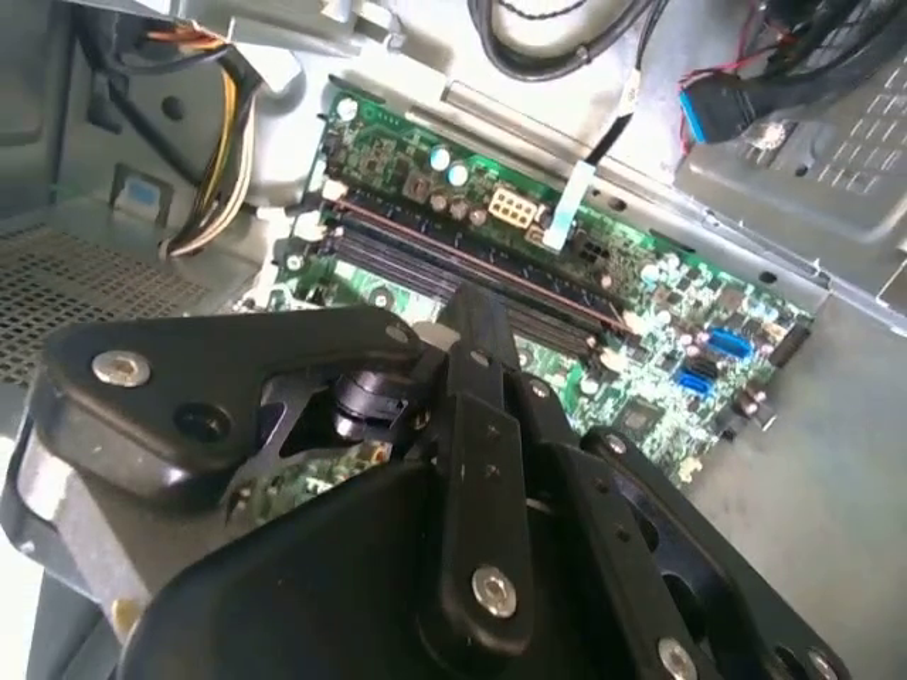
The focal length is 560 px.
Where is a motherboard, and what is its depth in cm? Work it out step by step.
Pixel: (654, 343)
Edge pixels: (321, 202), (764, 394)
Size in pixels = √((764 - 321)² + (394 - 202)²) = 483 px
True size ≈ 22.9 cm
Depth = focal length · true size / size in pixels = 560 · 22.9 / 483 = 26.6 cm
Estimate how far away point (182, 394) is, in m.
0.071
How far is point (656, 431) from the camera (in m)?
0.296
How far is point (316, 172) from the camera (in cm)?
23.0
